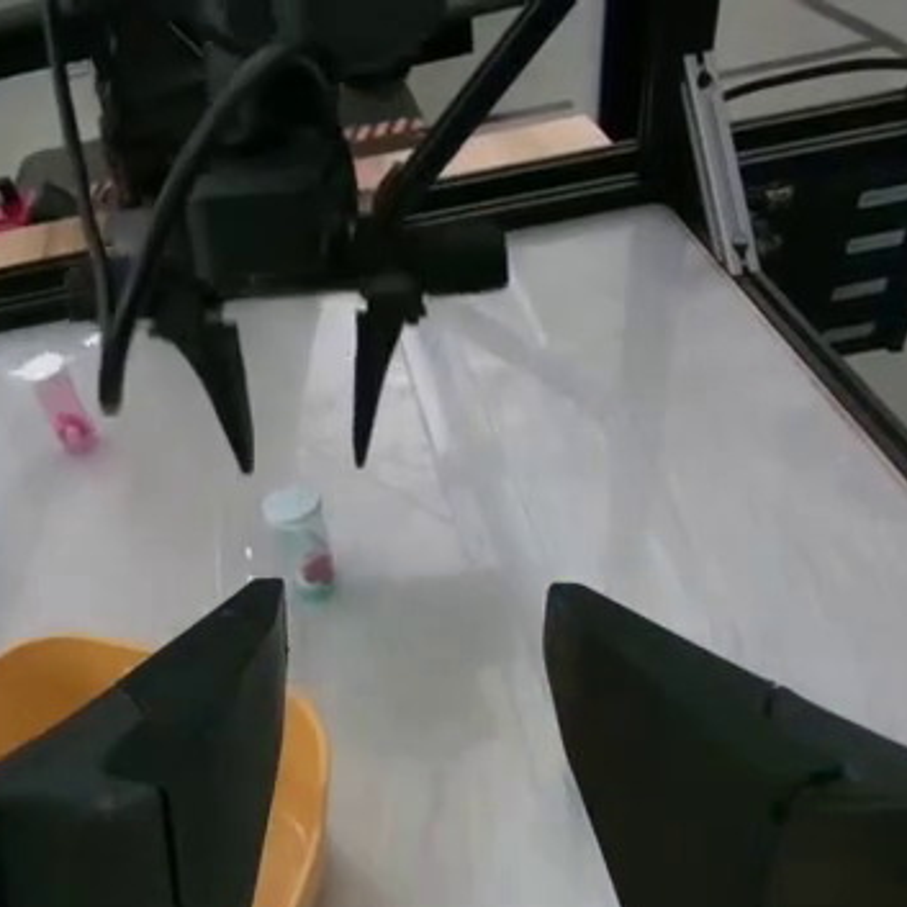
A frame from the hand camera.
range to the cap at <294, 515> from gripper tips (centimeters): 26.4
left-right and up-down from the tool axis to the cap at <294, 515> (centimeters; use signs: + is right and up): -3.3, -9.0
